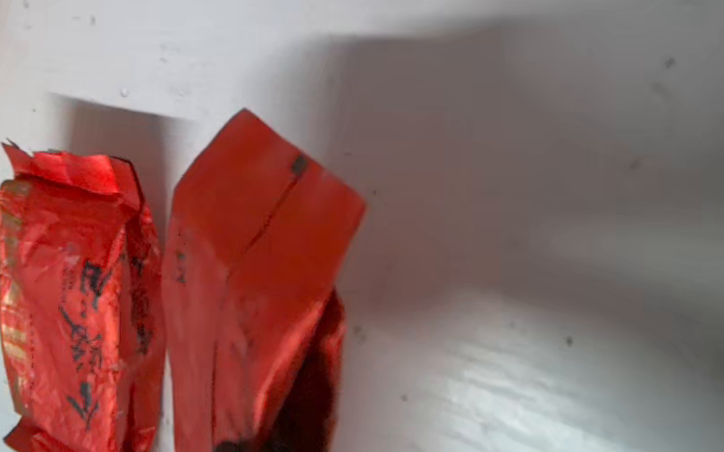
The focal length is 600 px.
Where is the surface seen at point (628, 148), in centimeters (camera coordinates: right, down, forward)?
(4.6, -1.4, 11.8)

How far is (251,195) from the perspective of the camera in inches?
4.08

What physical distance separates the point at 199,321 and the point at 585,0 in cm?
8.8

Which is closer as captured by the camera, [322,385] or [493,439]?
[322,385]

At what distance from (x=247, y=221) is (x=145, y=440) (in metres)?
0.118

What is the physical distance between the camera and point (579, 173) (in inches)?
4.83

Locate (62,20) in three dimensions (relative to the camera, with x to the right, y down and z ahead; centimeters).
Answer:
(-9.8, -6.3, 17.7)

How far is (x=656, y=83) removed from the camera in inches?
4.50

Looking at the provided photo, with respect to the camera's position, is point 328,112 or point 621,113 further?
point 328,112

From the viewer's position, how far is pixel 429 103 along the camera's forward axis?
132 millimetres

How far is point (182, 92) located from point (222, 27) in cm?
2.2

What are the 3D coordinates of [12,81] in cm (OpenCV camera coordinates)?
(-12.5, -4.8, 19.3)

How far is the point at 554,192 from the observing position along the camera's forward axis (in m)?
0.125

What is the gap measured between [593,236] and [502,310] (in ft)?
0.075

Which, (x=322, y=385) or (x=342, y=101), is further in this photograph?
(x=342, y=101)

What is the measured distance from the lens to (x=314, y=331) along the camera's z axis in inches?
3.54

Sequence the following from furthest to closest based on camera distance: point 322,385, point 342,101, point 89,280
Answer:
point 89,280 → point 342,101 → point 322,385

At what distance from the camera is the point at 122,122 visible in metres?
0.174

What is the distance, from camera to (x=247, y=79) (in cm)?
15.1

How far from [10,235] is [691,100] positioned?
175 millimetres

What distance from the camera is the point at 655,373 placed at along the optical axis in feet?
0.412

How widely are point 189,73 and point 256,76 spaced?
24mm

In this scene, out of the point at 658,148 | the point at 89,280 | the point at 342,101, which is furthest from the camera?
the point at 89,280
